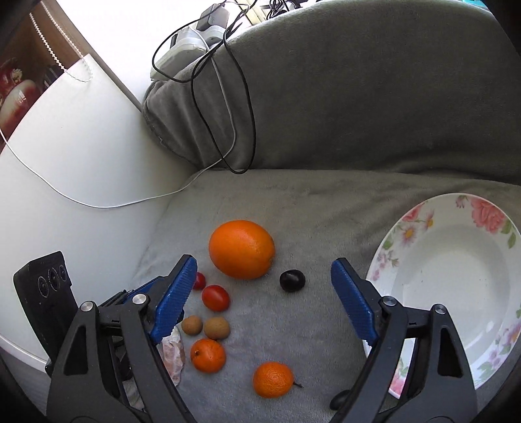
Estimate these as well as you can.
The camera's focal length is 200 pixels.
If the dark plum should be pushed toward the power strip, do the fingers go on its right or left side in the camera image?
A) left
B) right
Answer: B
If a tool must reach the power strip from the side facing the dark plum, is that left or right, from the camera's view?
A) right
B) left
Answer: A
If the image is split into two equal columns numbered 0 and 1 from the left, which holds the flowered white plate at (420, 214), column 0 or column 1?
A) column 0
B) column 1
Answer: B
